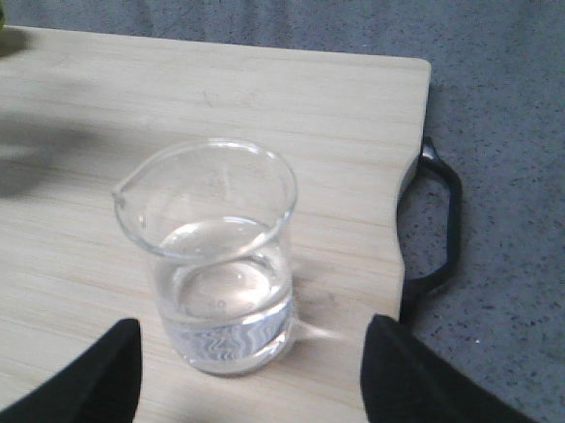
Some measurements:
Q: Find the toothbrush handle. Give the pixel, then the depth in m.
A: no toothbrush handle in view
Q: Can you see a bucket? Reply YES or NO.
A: NO
Q: What forward distance along the gripper's pointing direction separates the fingertips from the black handle, in m? Number only.
A: 0.096
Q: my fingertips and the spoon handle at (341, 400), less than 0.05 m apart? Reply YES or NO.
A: not visible
